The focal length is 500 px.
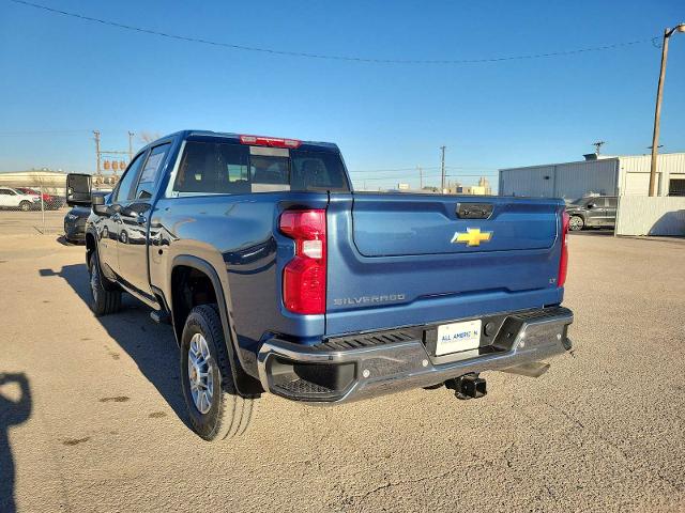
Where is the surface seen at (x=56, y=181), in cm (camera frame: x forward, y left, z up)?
(6931, 3993, 1052)

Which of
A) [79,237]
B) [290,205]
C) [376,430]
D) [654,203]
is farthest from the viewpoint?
[654,203]

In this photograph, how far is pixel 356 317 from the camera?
242 centimetres

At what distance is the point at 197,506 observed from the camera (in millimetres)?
2482

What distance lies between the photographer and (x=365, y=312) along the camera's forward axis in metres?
2.45

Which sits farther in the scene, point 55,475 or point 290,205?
point 55,475

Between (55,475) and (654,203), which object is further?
(654,203)

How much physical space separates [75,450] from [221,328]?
1.18m

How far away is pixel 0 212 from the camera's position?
3306cm

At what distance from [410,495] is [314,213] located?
5.08ft

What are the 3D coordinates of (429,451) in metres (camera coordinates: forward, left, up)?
(3.04, -0.53, -1.19)

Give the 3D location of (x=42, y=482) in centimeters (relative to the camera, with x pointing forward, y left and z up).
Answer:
(264, 160, -120)

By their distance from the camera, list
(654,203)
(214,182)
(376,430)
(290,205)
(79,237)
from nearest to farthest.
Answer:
1. (290,205)
2. (376,430)
3. (214,182)
4. (79,237)
5. (654,203)

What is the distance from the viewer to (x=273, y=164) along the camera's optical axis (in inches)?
181

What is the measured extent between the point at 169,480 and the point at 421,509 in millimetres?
1353

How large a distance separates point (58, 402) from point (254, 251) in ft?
7.62

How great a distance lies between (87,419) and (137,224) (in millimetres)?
1657

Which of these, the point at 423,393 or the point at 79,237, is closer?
the point at 423,393

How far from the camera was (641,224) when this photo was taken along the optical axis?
69.6 ft

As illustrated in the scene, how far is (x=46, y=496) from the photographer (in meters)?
2.53

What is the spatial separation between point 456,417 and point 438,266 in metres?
1.39

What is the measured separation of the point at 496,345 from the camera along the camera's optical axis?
3.01m

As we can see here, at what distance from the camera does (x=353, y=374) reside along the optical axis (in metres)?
2.33
